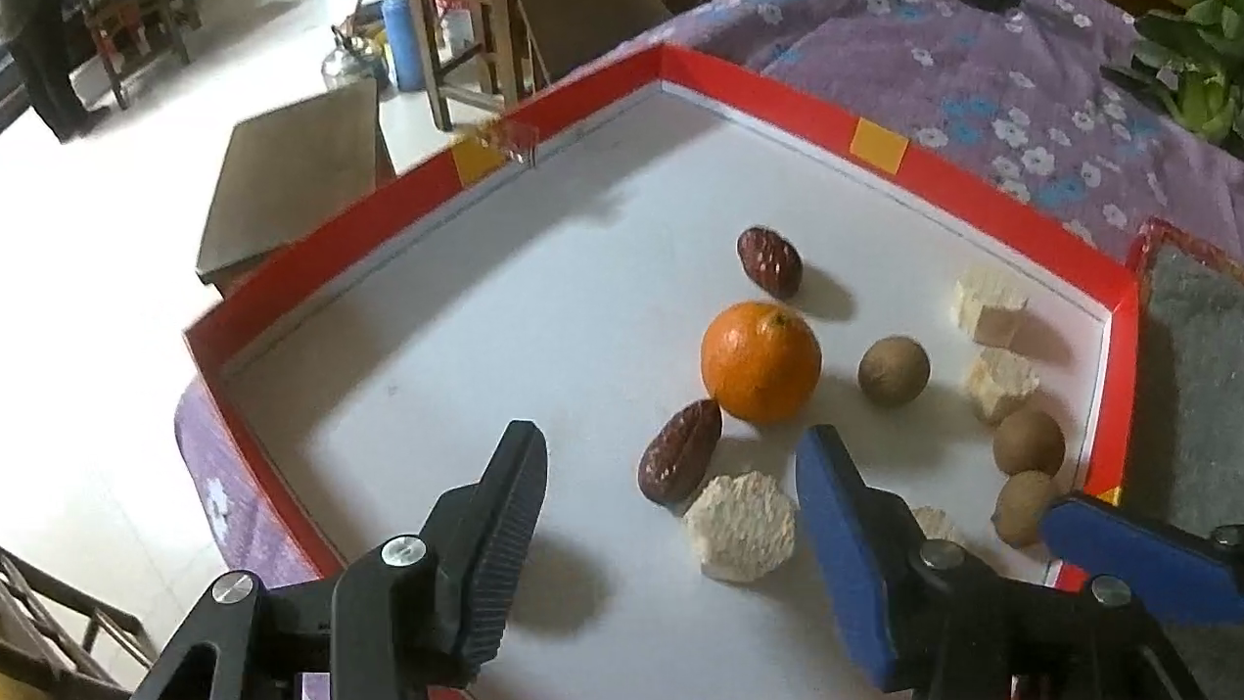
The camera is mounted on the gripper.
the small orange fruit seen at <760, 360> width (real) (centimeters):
3.3
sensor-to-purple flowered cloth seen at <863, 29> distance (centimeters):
38.4
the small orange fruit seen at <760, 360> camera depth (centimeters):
15.6
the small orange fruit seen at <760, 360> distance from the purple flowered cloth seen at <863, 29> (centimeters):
32.7
